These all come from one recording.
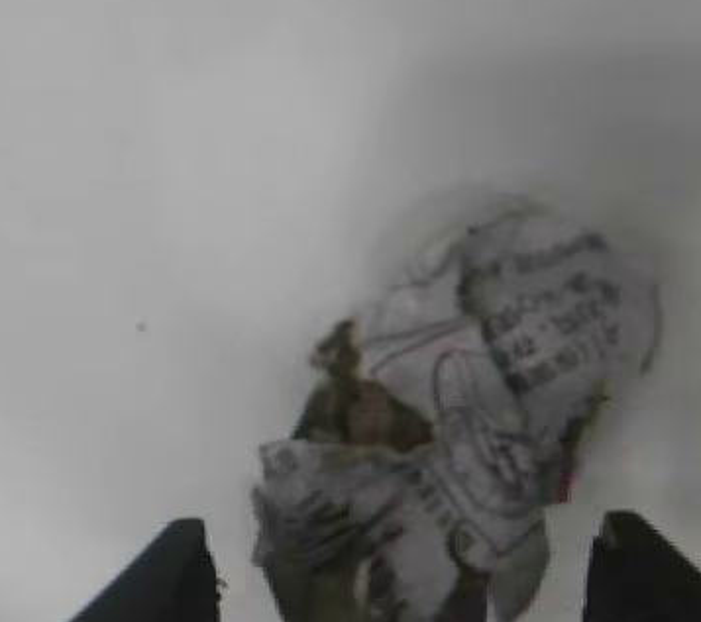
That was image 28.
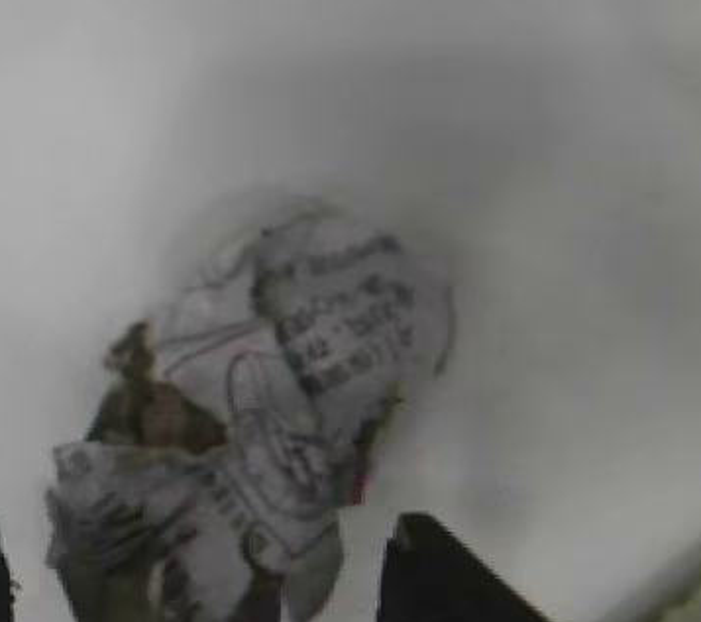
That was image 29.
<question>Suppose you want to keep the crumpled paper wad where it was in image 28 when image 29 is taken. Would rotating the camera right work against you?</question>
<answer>yes</answer>
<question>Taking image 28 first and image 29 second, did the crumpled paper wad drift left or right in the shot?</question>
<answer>left</answer>
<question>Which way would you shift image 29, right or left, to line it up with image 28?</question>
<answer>right</answer>
